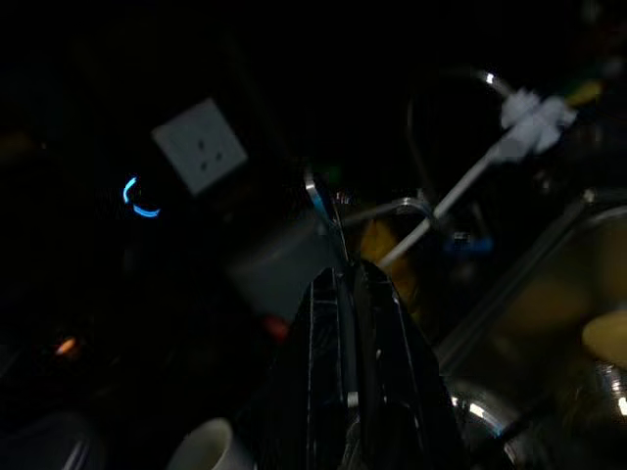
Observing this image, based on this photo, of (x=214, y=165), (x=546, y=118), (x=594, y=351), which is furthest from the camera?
(x=594, y=351)

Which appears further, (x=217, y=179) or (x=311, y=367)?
(x=217, y=179)

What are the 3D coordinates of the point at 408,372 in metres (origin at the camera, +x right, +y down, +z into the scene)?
(0.017, 0.026, 0.070)

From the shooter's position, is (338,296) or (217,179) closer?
(338,296)

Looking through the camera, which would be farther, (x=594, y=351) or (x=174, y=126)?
(x=594, y=351)

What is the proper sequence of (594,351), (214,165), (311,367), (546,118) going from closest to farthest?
1. (311,367)
2. (546,118)
3. (214,165)
4. (594,351)

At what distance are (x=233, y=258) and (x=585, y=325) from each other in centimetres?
55.6

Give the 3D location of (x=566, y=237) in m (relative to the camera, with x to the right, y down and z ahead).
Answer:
(0.379, 0.011, 0.589)

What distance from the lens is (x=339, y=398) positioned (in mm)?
66

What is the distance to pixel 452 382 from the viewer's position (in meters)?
0.488

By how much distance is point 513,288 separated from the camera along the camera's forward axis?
556 mm

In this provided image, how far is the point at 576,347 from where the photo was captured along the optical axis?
0.598 m

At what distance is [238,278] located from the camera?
0.401m

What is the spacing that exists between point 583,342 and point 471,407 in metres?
0.250

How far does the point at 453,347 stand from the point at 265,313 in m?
0.260

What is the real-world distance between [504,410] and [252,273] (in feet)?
1.267

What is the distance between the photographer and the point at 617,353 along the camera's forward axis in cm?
53.6

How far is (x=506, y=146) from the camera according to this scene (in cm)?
38.3

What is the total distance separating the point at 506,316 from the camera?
21.19 inches

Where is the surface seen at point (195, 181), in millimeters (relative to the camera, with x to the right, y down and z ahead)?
(-142, -57, 461)

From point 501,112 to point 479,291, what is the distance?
26.8cm

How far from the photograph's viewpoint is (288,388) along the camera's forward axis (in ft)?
0.228

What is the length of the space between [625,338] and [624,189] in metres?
0.229
